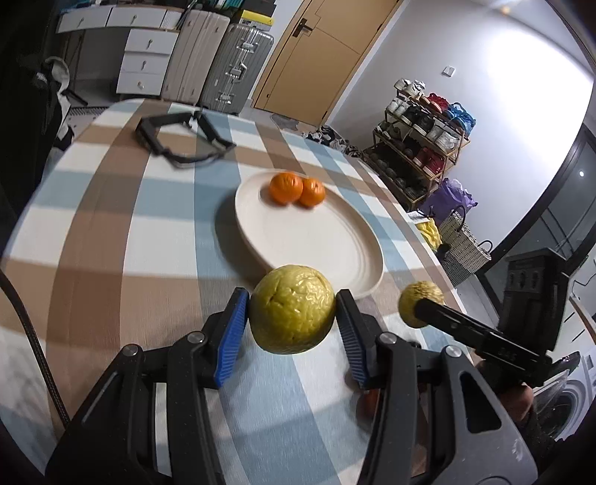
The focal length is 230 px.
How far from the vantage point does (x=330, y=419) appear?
136 mm

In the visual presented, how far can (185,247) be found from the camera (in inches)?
7.49

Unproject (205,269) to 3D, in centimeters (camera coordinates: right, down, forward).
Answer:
(-7.5, 3.1, 18.6)

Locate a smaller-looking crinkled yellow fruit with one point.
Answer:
[414, 300]

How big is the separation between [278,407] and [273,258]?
140 mm

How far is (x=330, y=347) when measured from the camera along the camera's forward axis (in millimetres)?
188

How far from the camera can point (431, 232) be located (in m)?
0.842

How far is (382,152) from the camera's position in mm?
1721

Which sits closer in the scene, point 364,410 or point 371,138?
point 364,410

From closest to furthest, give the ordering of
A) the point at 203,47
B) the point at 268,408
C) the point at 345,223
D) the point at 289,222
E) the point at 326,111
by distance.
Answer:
the point at 268,408 < the point at 289,222 < the point at 345,223 < the point at 203,47 < the point at 326,111

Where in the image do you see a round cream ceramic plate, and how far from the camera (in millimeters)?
(317, 243), 276 millimeters

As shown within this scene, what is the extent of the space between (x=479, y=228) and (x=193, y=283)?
5.844 feet

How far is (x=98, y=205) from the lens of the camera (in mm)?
164

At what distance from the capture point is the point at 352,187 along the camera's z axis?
46.5 cm

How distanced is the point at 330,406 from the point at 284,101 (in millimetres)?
2453

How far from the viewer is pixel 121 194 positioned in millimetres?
188

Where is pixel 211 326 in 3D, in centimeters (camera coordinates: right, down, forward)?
(-3.2, 3.7, 8.2)

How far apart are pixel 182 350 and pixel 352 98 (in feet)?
8.917

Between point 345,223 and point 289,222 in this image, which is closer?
point 289,222
